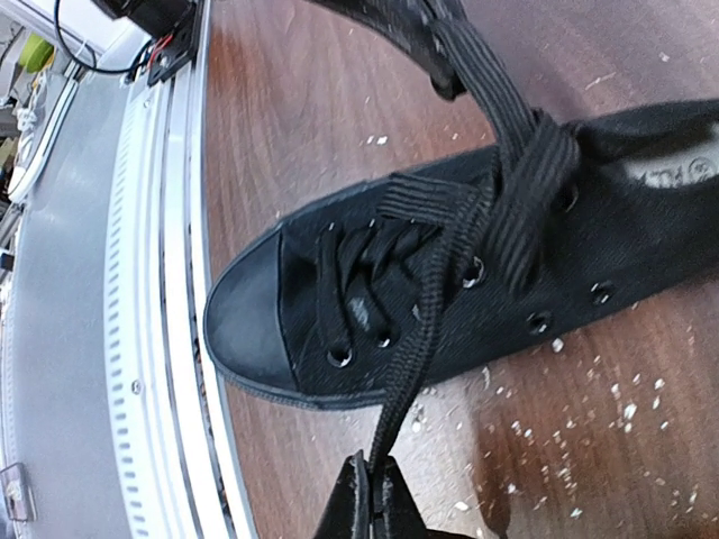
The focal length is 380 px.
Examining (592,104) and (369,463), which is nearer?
(369,463)

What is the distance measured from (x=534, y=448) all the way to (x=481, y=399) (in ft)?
0.098

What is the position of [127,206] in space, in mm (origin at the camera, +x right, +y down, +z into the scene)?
(-208, -53, 287)

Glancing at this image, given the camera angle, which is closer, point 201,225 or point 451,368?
point 451,368

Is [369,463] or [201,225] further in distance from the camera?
[201,225]

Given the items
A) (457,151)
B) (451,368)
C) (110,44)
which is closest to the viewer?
(451,368)

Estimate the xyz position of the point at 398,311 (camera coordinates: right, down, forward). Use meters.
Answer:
(0.010, 0.013, 0.115)

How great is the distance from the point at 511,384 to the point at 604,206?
81mm

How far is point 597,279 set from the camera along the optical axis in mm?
90

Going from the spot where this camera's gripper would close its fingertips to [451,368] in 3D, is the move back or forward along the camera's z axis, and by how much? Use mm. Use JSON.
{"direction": "forward", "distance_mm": 23}

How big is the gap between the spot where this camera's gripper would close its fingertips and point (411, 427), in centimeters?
6.1

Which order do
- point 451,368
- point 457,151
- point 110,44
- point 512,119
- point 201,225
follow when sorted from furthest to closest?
point 110,44 > point 201,225 > point 457,151 > point 451,368 > point 512,119

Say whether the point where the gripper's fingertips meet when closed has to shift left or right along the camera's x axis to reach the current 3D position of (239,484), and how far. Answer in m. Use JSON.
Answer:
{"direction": "left", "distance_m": 0.069}

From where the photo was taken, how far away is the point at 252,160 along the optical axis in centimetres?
23.1

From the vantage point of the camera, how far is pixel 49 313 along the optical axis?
327 mm

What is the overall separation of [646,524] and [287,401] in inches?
6.02

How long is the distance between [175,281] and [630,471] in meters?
0.269

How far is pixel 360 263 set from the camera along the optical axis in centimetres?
12.5

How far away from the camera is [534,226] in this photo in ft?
0.232

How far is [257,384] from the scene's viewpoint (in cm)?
13.7

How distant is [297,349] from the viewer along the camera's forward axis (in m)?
0.127

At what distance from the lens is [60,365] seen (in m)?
0.290

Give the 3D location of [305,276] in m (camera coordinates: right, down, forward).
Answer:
(-0.021, 0.003, 0.135)

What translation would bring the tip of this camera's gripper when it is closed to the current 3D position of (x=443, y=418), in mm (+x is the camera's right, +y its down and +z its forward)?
(30, 7, 52)

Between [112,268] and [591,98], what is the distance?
35.3cm

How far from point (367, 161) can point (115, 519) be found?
0.323 metres

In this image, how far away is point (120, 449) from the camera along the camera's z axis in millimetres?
220
